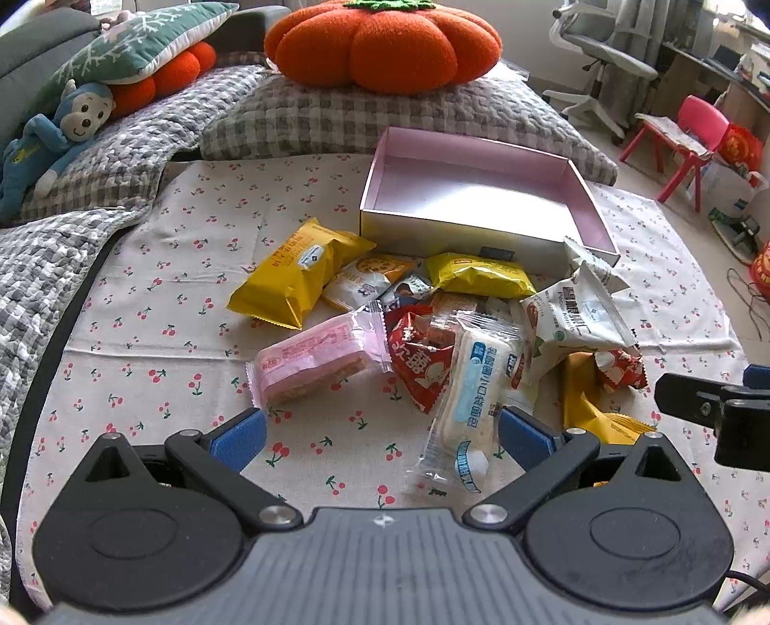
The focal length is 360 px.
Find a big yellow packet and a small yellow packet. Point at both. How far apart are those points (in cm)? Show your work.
Big yellow packet: at (287, 283), depth ≈ 26.3 cm
Small yellow packet: at (453, 272), depth ≈ 27.4 cm
Offset in the image plane ≈ 12.7 cm
Depth offset = 27.4 - 26.3 = 1.1 cm
Straight-line distance = √(offset in the image plane² + depth offset²) = √(12.7² + 1.1²) = 12.7 cm
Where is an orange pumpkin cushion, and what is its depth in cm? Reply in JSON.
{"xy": [383, 46], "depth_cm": 34.6}
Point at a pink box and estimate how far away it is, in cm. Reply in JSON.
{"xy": [437, 192], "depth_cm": 39.4}
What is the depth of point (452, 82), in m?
0.430
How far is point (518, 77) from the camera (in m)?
0.575
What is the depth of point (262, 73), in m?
0.620
